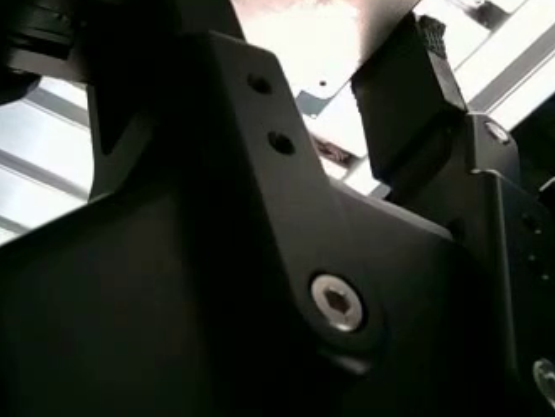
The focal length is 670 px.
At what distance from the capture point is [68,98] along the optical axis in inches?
9.58

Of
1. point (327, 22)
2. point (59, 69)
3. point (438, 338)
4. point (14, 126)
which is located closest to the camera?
point (438, 338)

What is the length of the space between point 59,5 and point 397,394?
0.253 feet

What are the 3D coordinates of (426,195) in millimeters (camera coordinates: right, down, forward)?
(28, -3, 128)

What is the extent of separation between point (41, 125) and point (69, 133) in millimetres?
11

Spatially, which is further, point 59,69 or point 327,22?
point 327,22

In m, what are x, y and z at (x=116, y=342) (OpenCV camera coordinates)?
(-0.015, 0.013, 0.065)

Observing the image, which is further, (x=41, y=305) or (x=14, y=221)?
(x=14, y=221)

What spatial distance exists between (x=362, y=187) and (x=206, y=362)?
8.56 inches

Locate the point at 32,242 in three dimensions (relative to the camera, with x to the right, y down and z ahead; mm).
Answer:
(-25, 3, 68)

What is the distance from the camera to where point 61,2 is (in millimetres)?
104

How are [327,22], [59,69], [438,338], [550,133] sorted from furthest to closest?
[550,133] → [327,22] → [59,69] → [438,338]

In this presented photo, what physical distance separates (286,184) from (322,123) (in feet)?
0.585

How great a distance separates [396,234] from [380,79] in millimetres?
69

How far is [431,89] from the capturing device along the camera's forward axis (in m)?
0.141

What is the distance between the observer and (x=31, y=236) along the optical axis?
0.229 ft

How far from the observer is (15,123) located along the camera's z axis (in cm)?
25.1

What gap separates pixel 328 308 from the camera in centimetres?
7.0

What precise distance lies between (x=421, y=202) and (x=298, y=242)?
60 mm

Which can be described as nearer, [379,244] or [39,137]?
[379,244]

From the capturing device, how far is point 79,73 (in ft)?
0.376

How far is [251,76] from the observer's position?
9.2 centimetres

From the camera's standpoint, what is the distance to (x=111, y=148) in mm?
108
